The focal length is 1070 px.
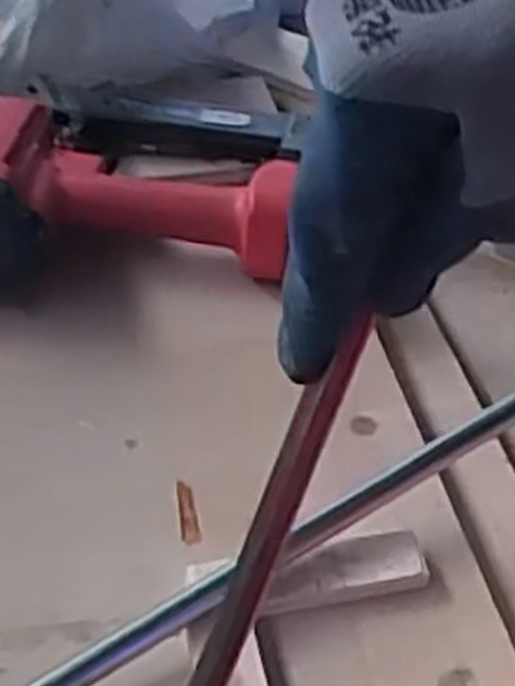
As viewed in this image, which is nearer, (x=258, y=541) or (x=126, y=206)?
(x=258, y=541)

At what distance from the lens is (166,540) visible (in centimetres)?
55.7

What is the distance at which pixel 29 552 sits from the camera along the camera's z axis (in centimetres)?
54.9

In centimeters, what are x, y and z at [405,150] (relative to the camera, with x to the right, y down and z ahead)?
(3.4, -4.4, 25.1)

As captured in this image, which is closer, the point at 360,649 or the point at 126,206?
the point at 360,649

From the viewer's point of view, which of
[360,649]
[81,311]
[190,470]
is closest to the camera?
[360,649]

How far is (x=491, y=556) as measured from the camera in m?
0.575

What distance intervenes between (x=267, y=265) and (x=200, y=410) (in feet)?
0.378

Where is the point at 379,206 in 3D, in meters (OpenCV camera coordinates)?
(0.030, -0.033, 0.261)

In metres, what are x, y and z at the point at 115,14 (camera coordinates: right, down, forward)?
(-0.107, -0.248, 0.847)

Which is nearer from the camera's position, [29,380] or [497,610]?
[497,610]

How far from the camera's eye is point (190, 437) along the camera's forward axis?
60.7cm

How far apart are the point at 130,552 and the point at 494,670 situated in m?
0.194

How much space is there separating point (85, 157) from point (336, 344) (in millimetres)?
462

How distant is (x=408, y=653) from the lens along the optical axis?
1.657 ft

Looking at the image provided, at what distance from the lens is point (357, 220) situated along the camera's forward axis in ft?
0.866

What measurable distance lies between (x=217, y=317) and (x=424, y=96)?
0.446 meters

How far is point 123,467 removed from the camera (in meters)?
0.593

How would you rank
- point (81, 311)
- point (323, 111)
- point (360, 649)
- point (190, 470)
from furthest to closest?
point (81, 311), point (190, 470), point (360, 649), point (323, 111)

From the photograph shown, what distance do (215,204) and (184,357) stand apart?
10.8cm

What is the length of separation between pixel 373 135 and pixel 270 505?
116 mm

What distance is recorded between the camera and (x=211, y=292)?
706 mm

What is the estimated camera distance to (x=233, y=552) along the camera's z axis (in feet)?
1.792
